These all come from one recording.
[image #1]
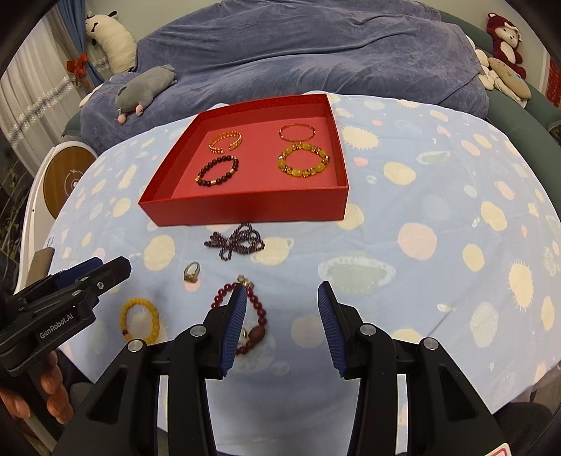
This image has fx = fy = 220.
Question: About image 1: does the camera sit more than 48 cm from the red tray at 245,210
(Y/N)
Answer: N

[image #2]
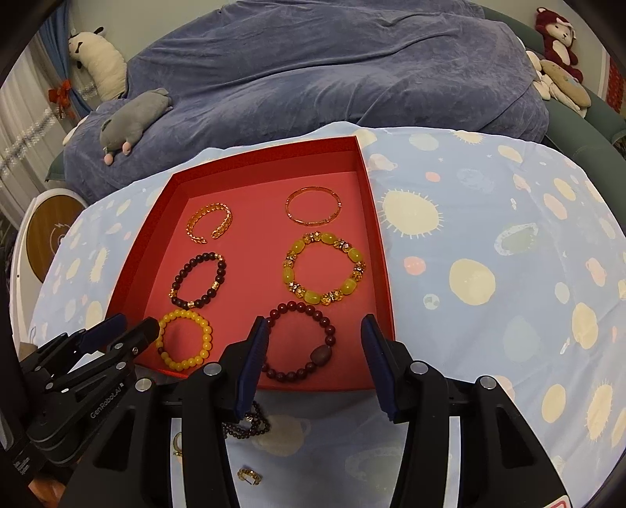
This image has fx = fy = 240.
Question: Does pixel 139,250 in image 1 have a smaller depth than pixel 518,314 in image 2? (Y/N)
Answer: N

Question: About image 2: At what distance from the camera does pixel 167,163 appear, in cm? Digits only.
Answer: 73.9

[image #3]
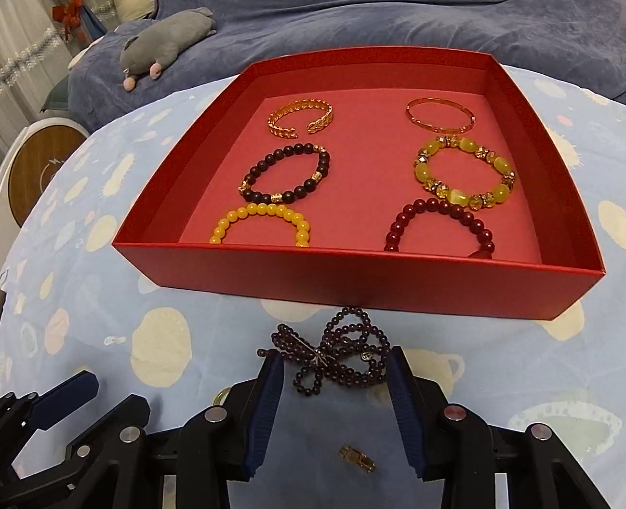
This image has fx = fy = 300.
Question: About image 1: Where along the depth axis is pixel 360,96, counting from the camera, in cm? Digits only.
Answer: 39.1

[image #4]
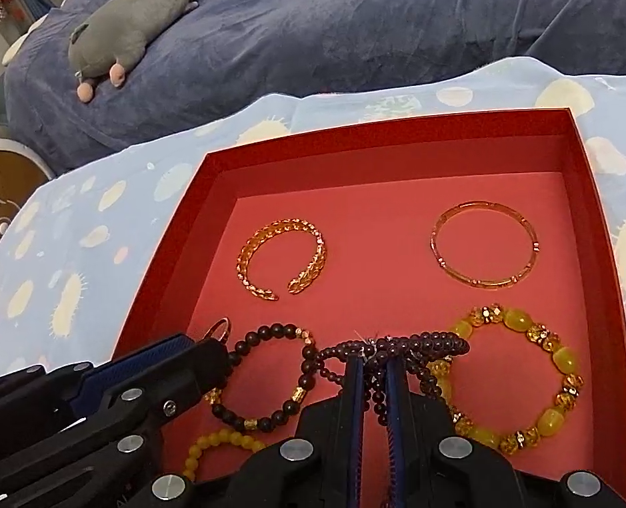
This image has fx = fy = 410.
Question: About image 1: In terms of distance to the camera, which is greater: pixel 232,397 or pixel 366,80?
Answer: pixel 366,80

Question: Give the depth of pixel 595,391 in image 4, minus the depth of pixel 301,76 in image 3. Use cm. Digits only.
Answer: -13.2

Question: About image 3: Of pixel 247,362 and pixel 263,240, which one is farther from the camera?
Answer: pixel 263,240

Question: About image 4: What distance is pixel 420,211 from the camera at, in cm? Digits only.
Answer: 24.1

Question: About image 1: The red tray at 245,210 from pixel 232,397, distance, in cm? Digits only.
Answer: 18.0

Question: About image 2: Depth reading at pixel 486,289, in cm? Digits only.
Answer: 16.9

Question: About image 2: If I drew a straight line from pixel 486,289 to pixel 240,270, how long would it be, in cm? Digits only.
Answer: 22.1

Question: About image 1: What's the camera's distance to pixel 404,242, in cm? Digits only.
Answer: 19.7

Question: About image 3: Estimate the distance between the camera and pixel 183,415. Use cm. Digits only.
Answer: 13.1

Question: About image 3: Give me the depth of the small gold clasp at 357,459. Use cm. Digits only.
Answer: 10.2

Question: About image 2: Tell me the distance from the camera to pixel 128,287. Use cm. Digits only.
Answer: 19.3

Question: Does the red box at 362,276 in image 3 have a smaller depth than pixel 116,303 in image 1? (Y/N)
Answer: Y

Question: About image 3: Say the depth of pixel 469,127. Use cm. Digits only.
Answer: 20.2

